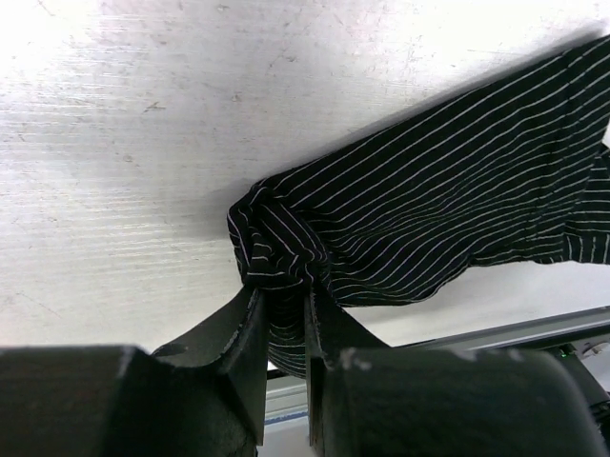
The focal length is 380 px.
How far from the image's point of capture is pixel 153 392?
3.9 cm

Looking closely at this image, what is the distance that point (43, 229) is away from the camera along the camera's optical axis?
0.130 meters

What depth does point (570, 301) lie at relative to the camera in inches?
12.58

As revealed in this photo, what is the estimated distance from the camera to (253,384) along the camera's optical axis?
0.281 ft

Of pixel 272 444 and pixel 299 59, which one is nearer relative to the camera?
pixel 299 59

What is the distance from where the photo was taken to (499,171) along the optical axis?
0.522 ft

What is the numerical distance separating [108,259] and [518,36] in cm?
17.0

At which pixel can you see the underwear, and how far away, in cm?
(429, 200), 16.0 cm

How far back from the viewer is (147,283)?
0.163 m

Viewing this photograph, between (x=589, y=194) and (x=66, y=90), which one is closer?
(x=66, y=90)

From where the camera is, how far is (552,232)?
197 mm

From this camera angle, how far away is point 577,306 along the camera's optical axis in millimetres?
332

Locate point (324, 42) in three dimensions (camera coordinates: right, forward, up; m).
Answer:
(0.006, 0.110, 0.056)

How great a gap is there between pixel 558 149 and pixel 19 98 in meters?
0.193

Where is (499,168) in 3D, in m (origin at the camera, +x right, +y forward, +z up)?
(0.083, 0.158, 0.027)

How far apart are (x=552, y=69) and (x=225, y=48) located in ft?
0.382

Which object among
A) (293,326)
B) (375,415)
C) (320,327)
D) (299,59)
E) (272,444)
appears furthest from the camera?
(272,444)

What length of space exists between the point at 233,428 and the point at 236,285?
0.384 ft
